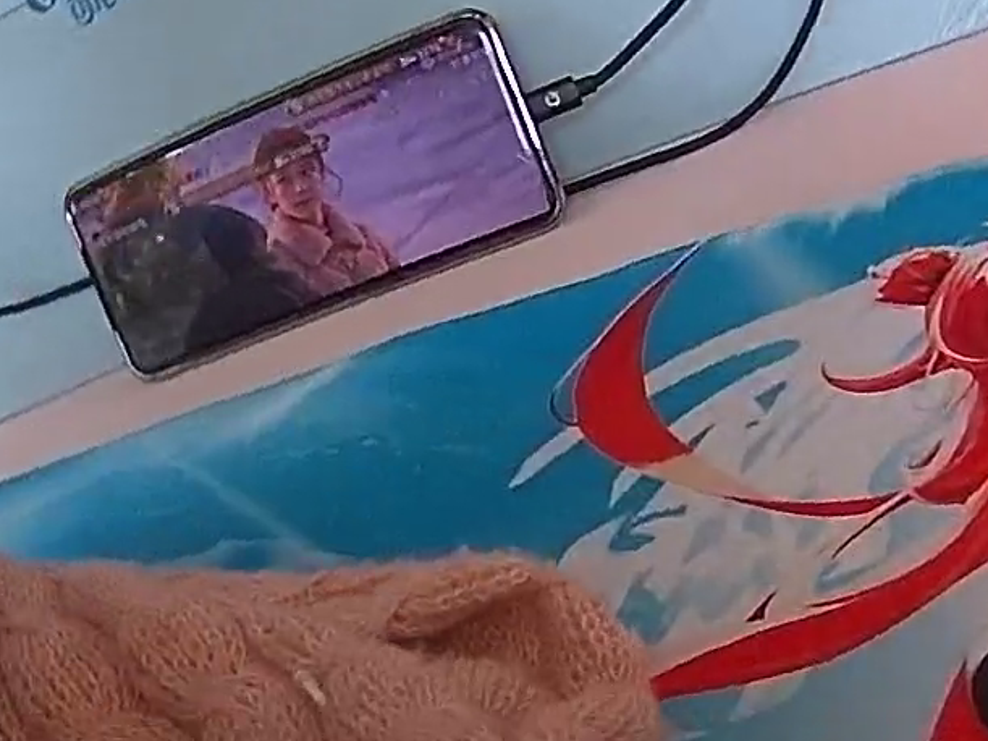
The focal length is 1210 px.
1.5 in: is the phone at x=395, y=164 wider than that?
yes
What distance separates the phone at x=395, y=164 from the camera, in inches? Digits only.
14.9
